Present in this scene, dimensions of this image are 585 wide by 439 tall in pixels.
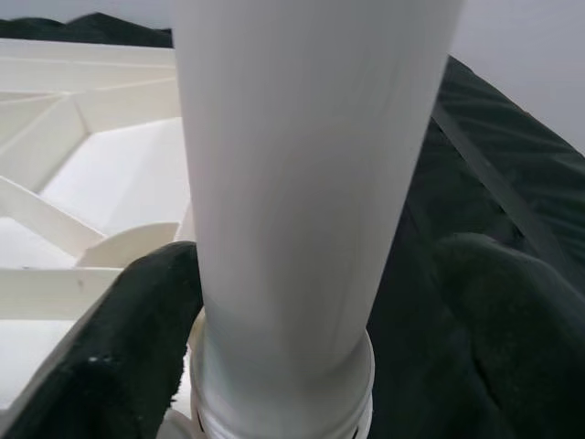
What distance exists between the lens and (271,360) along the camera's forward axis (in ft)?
0.22

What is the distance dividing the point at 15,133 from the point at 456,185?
0.27 metres

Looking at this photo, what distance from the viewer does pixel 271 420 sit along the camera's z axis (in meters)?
0.07

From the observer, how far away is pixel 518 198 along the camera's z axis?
0.22 metres

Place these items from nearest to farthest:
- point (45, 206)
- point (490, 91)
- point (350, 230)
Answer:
point (350, 230) < point (45, 206) < point (490, 91)

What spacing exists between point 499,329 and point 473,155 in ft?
0.71

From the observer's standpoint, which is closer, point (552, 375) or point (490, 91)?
point (552, 375)

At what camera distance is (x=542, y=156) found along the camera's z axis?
263mm

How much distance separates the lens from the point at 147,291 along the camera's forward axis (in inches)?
2.73

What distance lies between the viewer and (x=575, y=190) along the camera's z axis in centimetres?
23.3

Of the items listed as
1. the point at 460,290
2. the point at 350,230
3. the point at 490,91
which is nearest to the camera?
the point at 350,230

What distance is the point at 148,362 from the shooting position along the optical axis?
0.06 m

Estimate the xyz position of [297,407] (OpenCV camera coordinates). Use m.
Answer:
(0.001, 0.038, 0.073)

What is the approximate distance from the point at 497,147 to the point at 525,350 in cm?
24.1

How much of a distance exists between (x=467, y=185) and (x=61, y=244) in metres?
0.23

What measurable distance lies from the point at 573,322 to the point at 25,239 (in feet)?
0.69

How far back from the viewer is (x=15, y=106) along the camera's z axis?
243mm

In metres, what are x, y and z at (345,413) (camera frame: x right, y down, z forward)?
(0.011, 0.042, 0.076)

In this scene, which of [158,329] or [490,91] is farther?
[490,91]

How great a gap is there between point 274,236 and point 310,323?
17 millimetres

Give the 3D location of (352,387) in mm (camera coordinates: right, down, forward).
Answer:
(12, 36, 75)

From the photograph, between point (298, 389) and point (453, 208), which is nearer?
point (298, 389)

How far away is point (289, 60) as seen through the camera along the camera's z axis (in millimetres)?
43
